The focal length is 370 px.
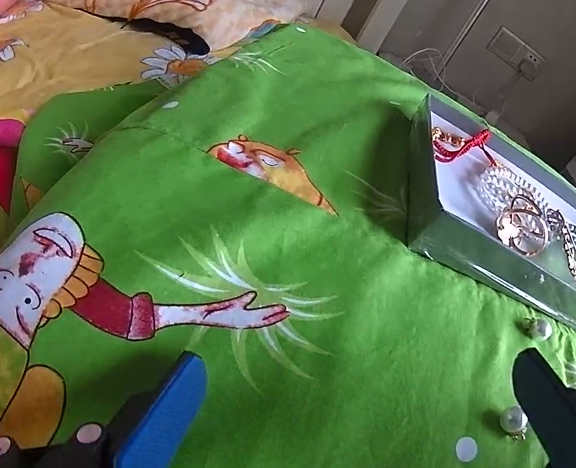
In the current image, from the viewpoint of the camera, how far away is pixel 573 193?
29.8cm

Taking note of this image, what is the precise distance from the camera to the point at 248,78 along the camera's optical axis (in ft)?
0.842

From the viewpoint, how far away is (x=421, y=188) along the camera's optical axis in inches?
8.03

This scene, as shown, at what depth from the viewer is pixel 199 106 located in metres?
0.215

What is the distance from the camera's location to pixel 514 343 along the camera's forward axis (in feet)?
0.565

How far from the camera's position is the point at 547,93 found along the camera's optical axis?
84.7 cm

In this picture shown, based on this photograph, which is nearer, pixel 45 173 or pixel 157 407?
pixel 157 407

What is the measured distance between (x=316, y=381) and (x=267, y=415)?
2.4 cm

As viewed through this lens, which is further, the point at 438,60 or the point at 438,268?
the point at 438,60

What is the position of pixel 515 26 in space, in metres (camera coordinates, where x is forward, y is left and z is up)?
(0.770, -0.591, 0.593)

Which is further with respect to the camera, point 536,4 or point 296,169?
point 536,4

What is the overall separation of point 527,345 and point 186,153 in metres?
0.216

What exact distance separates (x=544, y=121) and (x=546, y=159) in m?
0.140

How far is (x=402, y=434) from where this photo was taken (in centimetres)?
12.4

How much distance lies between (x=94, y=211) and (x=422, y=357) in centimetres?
15.6

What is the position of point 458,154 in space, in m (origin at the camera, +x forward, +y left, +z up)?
(0.279, -0.138, 0.067)

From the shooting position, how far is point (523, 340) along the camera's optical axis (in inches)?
6.92

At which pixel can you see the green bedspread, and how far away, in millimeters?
[337,288], 160 millimeters
